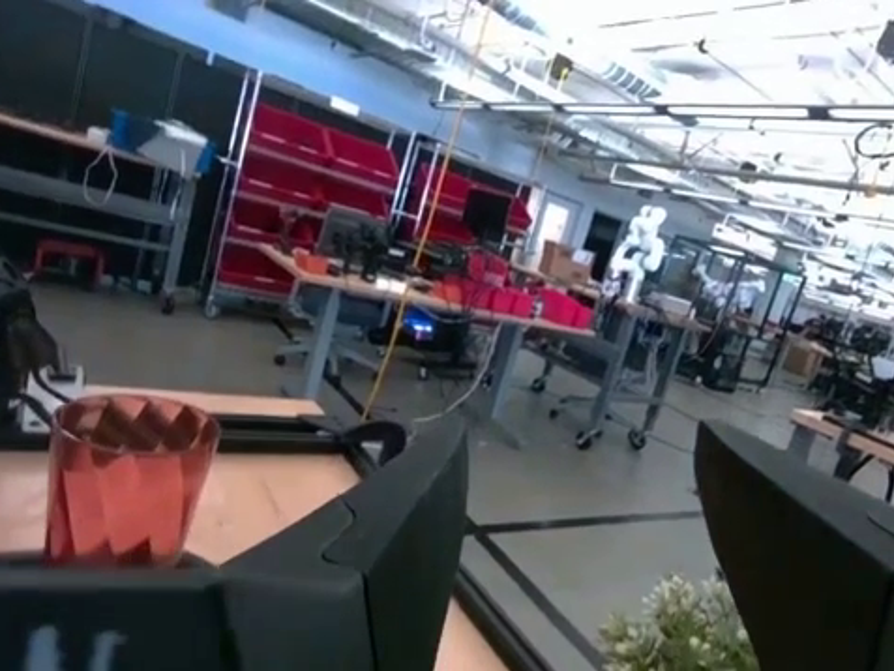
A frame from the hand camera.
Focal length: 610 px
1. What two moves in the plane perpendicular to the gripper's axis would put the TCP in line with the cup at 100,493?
left 0.261 metres; down 0.155 metres
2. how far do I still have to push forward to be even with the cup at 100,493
0.205 metres
